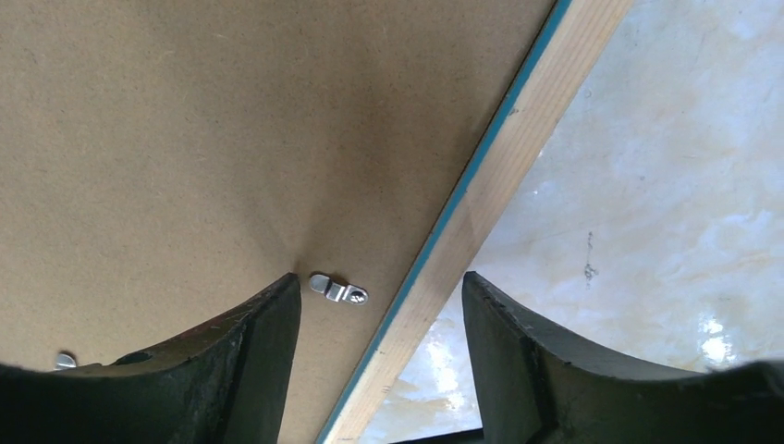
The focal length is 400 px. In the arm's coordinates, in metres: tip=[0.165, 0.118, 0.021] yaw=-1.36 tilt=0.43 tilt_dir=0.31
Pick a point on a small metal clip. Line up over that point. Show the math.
Small metal clip: at (338, 289)
Going straight down, the gripper lands at: (382, 268)
Offset right in the picture ≈ -0.017 m
Offset up in the picture ≈ -0.010 m
Picture right, in the arm's axes = (cos(yaw), sin(yaw)) = (cos(-1.36), sin(-1.36)) = (0.209, -0.978)
Picture up, in the arm's axes = (-sin(yaw), cos(yaw)) = (0.978, 0.209)
Move = offset right × picture right + offset up × picture up = -0.017 × (0.209, -0.978) + (-0.010) × (0.978, 0.209) = (-0.013, 0.015) m
Goal = tip + move = (0.165, 0.118) + (-0.013, 0.015) = (0.152, 0.133) m
Distance to move = √((-0.013)² + 0.015²) = 0.01985 m
Lined up to begin with (within 0.02 m)? 0.01985 < 0.02, so yes
